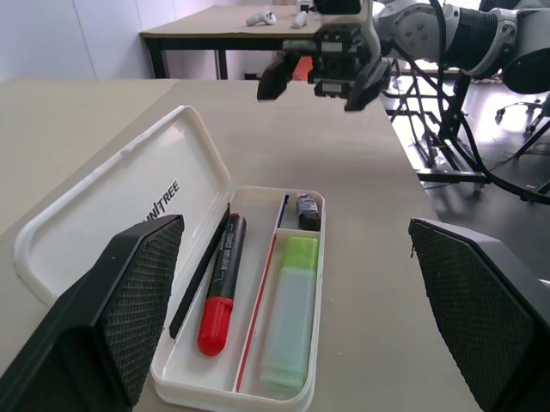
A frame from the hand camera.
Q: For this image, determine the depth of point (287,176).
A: Approx. 37.3 cm.
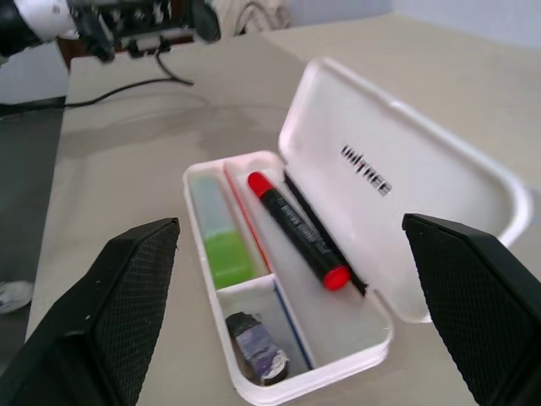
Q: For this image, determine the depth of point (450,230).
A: Approx. 8.0 cm.
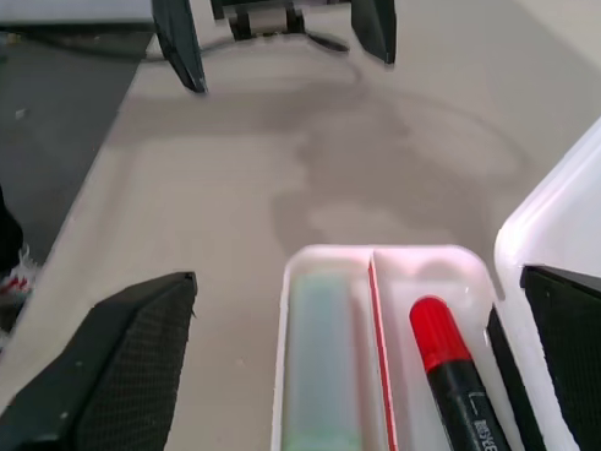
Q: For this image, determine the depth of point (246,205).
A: Approx. 28.8 cm.
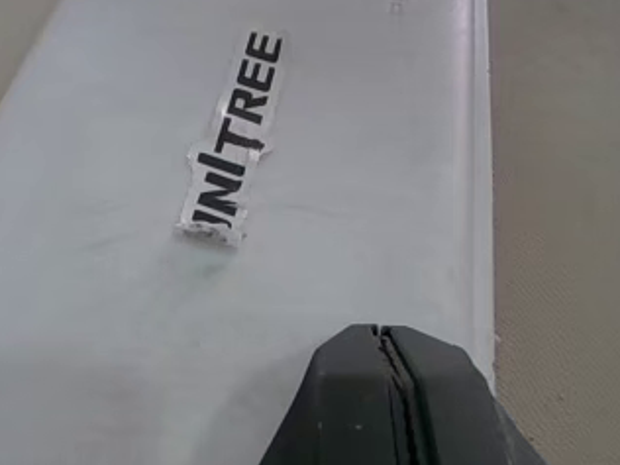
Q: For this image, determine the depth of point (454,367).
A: Approx. 7.7 cm.
